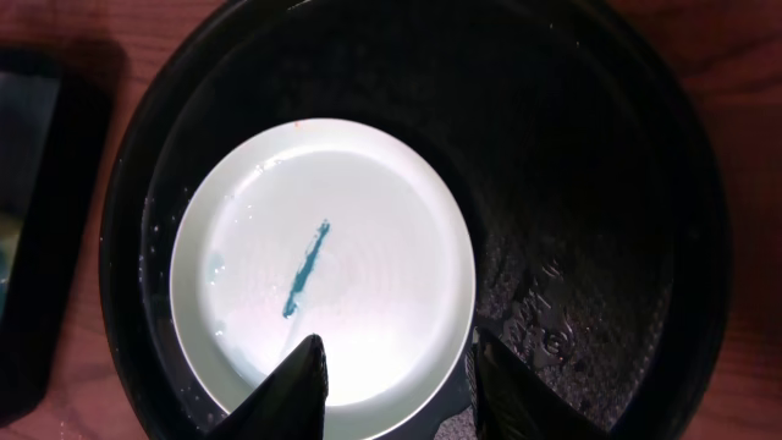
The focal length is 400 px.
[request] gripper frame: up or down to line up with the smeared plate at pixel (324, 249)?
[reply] down
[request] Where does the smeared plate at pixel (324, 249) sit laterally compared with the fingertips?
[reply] left by 3.9 centimetres
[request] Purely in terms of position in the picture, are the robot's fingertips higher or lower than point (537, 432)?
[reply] higher
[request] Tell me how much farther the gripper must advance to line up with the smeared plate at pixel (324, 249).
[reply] roughly 13.7 centimetres
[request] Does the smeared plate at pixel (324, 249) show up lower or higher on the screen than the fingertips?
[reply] higher
